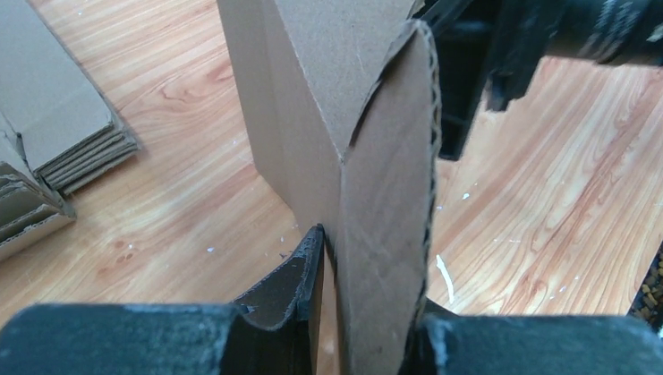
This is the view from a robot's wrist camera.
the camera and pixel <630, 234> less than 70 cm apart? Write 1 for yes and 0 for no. 1
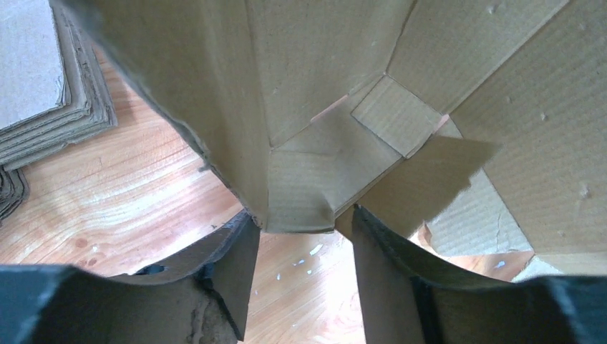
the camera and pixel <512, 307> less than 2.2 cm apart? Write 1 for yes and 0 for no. 0
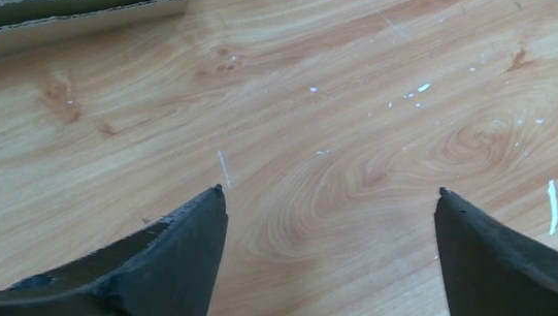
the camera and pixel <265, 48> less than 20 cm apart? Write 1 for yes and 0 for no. 0
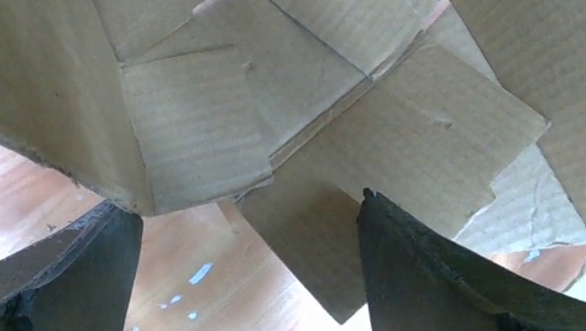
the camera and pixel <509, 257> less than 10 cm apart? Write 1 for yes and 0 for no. 0
